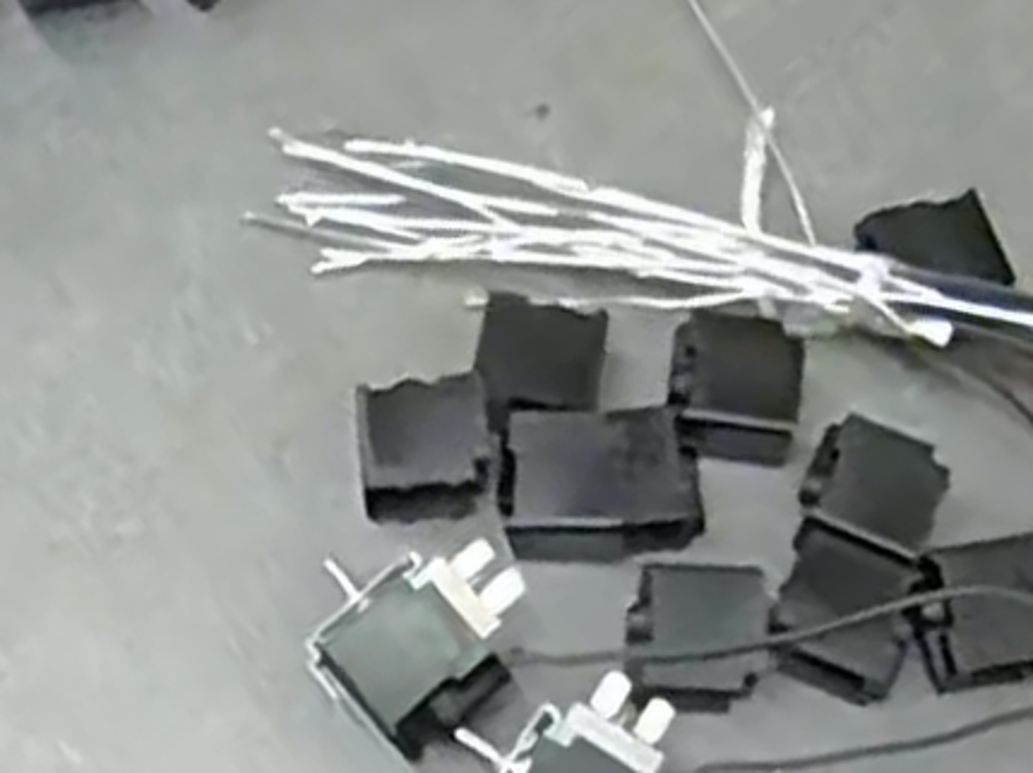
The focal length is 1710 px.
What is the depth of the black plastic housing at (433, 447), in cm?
50.4
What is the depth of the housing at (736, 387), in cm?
51.7
